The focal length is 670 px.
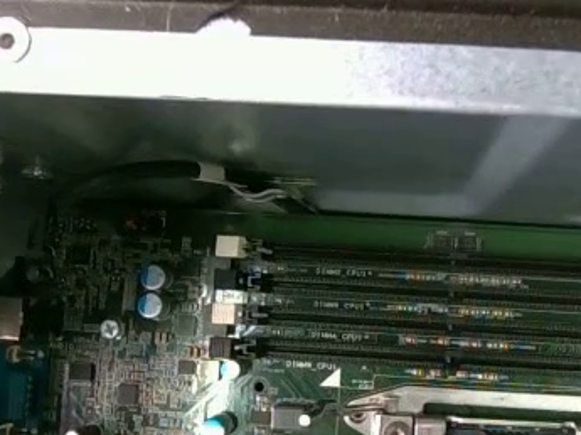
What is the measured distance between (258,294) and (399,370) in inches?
1.99

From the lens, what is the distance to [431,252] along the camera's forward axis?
209 millimetres

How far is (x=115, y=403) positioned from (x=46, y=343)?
0.030 m

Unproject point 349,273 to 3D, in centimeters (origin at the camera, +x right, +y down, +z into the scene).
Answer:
(1.9, 1.8, 21.3)

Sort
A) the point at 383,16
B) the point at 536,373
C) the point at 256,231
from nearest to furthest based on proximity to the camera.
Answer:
the point at 383,16
the point at 536,373
the point at 256,231

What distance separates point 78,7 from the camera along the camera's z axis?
0.073 metres

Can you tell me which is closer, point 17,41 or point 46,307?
point 17,41

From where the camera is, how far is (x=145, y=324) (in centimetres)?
22.2

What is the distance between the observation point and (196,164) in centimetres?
17.5

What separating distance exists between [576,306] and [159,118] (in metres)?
0.139

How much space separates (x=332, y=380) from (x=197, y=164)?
82mm

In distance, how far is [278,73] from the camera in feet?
0.228

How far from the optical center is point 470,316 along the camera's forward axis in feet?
0.672

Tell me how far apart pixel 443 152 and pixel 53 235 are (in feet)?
0.473

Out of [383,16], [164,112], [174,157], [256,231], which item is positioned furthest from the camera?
[256,231]

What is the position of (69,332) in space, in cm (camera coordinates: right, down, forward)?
(-7.2, 3.8, 22.5)

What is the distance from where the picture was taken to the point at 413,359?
0.205 meters

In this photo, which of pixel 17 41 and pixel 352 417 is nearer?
pixel 17 41

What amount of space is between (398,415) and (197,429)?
2.54 inches

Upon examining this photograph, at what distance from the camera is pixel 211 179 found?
17.9 centimetres

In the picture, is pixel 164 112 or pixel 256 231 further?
pixel 256 231

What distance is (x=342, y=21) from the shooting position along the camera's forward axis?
0.069 meters

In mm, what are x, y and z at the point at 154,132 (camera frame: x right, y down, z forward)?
(-29, -18, 149)
